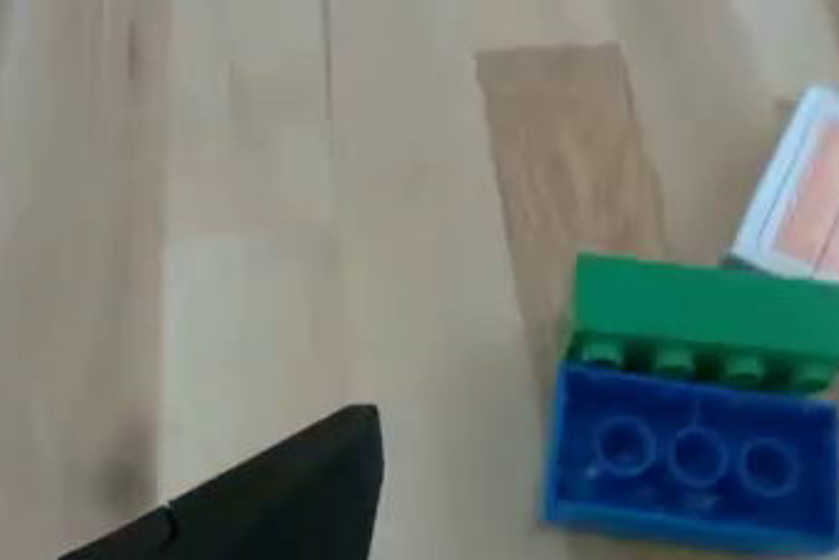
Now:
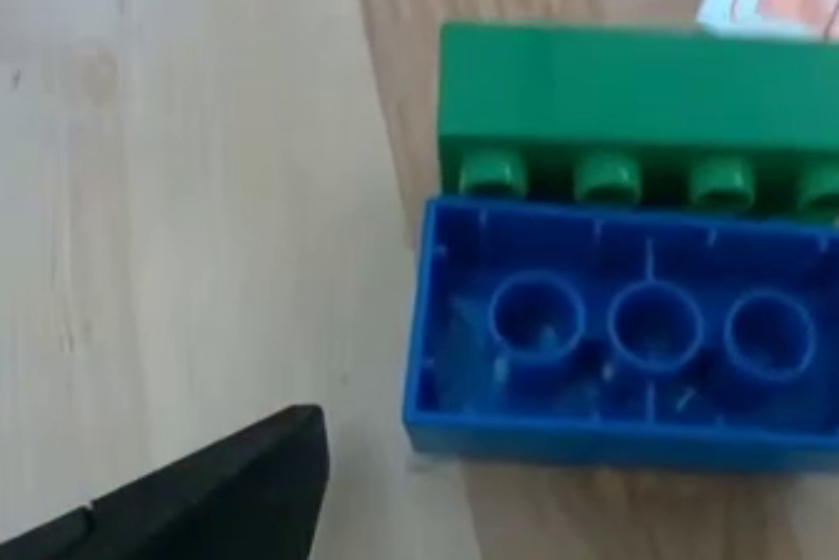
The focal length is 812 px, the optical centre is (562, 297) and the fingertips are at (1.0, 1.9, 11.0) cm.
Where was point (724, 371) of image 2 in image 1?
[738, 488]
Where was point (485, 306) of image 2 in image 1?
[593, 435]
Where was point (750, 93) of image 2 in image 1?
[765, 315]
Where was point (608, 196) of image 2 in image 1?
[673, 371]
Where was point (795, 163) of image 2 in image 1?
[790, 359]
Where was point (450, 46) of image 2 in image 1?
[583, 270]
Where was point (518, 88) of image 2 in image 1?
[623, 302]
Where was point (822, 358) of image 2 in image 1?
[800, 484]
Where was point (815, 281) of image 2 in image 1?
[797, 435]
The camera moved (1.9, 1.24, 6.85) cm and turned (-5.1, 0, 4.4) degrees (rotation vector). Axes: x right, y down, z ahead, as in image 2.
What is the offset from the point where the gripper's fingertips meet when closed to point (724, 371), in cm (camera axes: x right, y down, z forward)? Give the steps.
In image 1: (738, 488)
Lens distortion: small
With the camera's turn undone = (738, 488) rotated by (5.1, 0, -4.4) degrees = (746, 399)
Disparity in y = 399 − 371 = 28 px
Pixels from centre = 399 − 297 = 102 px
Depth = (focal length × move down − pixels from centre × move ahead) ÷ disparity = (812 × 1.24 − 102 × 6.85) ÷ 28 = (1006.88 − 698.7) ÷ 28 = 308.18 ÷ 28 = 11.0 cm
Right of the camera = (x − centre x) × depth ÷ focal length = (724 − 562) × 11.0 ÷ 812 = 2.2 cm
Down from the camera = (y − centre y) × depth ÷ focal length = (371 − 297) × 11.0 ÷ 812 = 1.0 cm
From the fingertips = (right, down, depth) − fingertips = (2.2, 1.0, 11.0) − (1.0, 1.9, 11.0) = (1.2, -0.9, 0.0) cm
Between the fingers? yes
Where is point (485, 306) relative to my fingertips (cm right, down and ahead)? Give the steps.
In image 1: (593, 435)
Lens distortion: small
With the camera's turn undone = (593, 435) rotated by (5.1, 0, -4.4) degrees = (600, 359)
Disparity in x = 600 − 485 = 115 px
Pixels from centre = 600 − 562 = 38 px
Depth = (focal length × move right − pixels from centre × move ahead) ÷ disparity = (812 × 1.9 − 38 × 6.85) ÷ 115 = (1542.8 − 260.3) ÷ 115 = 1282.5 ÷ 115 = 11.2 cm
Right of the camera = (x − centre x) × depth ÷ focal length = (485 − 562) × 11.2 ÷ 812 = -1.1 cm
Down from the camera = (y − centre y) × depth ÷ focal length = (306 − 297) × 11.2 ÷ 812 = 0.1 cm
From the fingertips = (right, down, depth) − fingertips = (-1.1, 0.1, 11.2) − (1.0, 1.9, 11.0) = (-2.1, -1.8, 0.2) cm
Between the fingers? maybe
